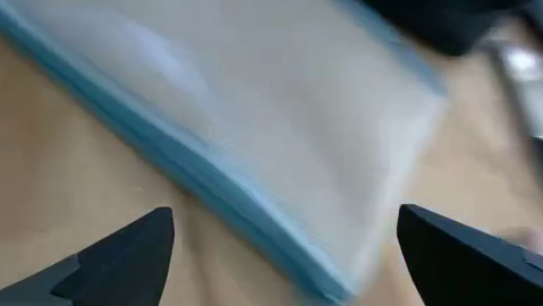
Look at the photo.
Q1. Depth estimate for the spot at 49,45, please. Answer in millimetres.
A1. 202

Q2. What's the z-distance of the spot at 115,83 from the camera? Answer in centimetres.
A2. 20.9

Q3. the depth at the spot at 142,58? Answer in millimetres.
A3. 225

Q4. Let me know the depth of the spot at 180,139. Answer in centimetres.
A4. 20.5

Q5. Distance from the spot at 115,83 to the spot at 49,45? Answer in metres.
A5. 0.041

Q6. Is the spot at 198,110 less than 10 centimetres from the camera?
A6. Nope.

